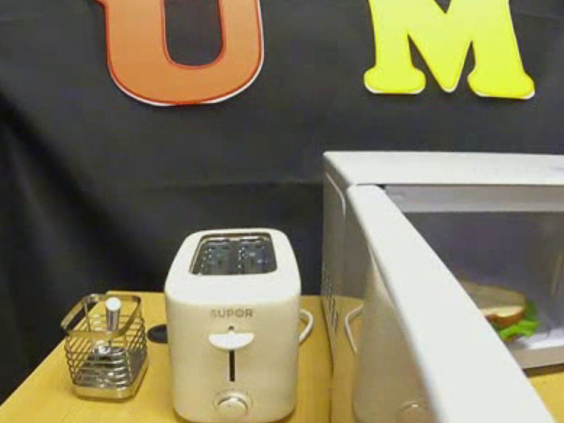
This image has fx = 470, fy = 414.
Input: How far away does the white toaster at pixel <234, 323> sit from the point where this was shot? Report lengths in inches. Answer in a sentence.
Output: The range from the camera to the white toaster at pixel <234, 323> is 13.8 inches.
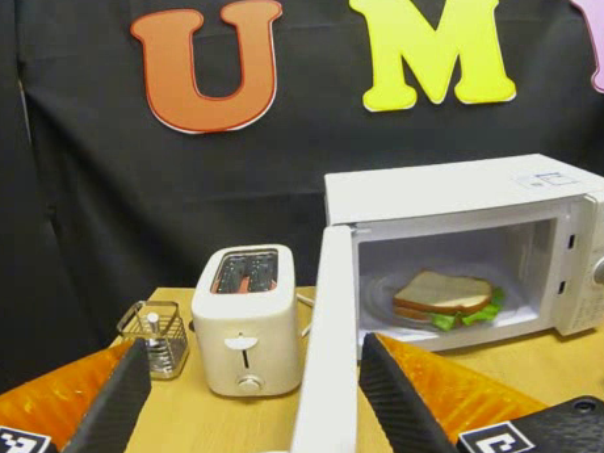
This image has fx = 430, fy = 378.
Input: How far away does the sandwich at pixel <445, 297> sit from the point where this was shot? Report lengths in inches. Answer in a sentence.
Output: The range from the camera to the sandwich at pixel <445, 297> is 20.8 inches.
